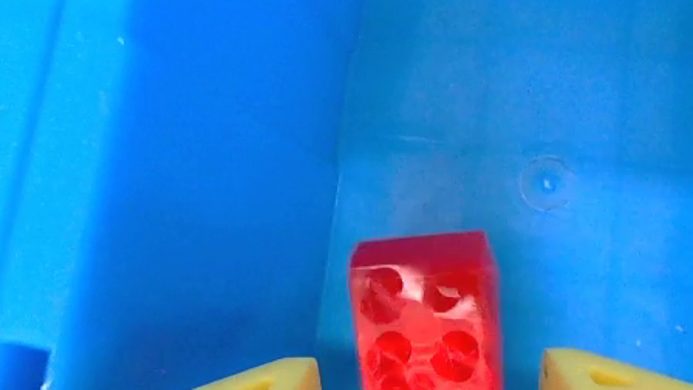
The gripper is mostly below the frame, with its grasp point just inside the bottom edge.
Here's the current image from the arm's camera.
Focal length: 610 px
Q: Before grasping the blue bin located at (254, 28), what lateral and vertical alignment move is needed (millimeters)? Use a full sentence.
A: To point right at the blue bin, I need to shift 34 mm to the left and 43 mm up.
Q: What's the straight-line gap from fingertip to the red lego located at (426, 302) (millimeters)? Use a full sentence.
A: Right now, the red lego is 39 mm from the gripper tips.
